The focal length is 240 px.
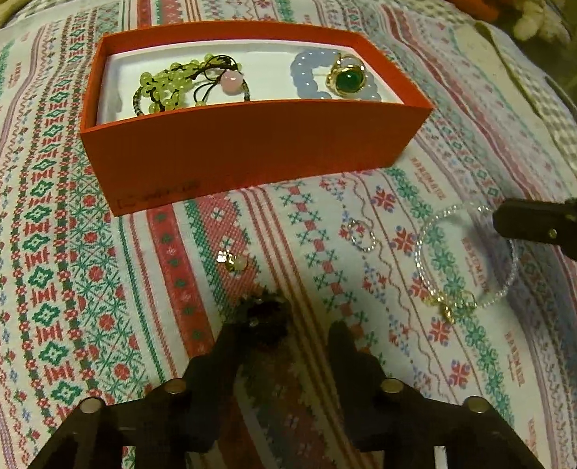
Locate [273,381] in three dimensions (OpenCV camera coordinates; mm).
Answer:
(-7, 63, 109)

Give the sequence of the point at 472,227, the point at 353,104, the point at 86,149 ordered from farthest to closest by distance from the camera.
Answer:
the point at 472,227 > the point at 353,104 > the point at 86,149

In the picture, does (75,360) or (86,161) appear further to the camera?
(86,161)

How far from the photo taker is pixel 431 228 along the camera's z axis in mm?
160

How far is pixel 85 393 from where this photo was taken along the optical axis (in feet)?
0.283

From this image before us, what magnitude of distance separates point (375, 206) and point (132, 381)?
0.511 feet

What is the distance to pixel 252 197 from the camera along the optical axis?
144mm

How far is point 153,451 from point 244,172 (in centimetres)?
12.1

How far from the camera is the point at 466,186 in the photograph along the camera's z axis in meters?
0.183

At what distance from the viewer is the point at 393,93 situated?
15.1 centimetres

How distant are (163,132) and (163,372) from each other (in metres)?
0.098

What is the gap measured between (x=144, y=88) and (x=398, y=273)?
171mm

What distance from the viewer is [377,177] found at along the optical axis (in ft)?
0.556

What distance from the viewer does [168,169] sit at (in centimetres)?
11.4

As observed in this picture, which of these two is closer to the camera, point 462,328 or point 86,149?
point 86,149

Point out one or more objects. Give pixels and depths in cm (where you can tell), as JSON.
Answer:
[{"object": "green stone", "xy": [346, 80], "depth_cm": 14.7}, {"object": "red box", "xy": [256, 147], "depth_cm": 12.3}, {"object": "blue bead bracelet", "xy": [307, 78]}, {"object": "dark spiky brooch", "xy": [265, 317], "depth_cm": 11.4}, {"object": "thin ring", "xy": [361, 234]}, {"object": "small gold earring", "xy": [230, 259], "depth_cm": 12.8}]

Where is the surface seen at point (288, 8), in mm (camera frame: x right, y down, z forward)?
(0, -248, 235)

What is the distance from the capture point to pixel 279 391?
0.354 feet
